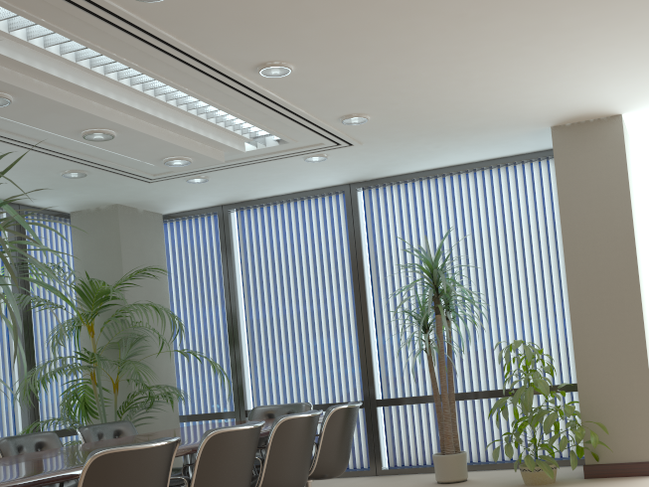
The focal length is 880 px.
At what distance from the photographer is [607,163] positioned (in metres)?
7.35

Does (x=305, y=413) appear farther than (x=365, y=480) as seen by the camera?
No

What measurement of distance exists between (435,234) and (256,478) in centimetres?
371

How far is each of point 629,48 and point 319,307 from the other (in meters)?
4.62

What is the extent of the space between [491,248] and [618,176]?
68.1 inches

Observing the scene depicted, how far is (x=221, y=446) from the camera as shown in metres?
4.82

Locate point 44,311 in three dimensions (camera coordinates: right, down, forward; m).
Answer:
(-2.87, 0.71, 9.27)

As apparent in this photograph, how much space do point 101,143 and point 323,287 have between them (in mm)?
3561

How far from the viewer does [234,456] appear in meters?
4.89

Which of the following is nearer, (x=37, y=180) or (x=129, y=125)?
(x=129, y=125)

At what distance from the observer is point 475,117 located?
281 inches

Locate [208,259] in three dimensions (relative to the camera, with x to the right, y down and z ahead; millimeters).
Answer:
(-1293, 193, 9985)

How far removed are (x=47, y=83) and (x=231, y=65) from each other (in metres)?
1.08

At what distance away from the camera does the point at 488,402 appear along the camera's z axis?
855 centimetres

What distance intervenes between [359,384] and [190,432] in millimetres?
2828

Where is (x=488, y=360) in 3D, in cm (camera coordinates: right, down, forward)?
(163, 116, 856)

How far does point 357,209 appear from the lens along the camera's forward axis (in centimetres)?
917

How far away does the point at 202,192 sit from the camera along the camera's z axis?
911 cm

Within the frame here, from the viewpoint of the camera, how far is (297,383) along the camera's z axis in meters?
9.41

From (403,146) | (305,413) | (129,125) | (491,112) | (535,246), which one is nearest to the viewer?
(305,413)

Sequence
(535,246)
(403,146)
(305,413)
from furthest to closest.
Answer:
(535,246), (403,146), (305,413)

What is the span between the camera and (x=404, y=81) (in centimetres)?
611

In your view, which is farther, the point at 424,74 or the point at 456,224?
the point at 456,224
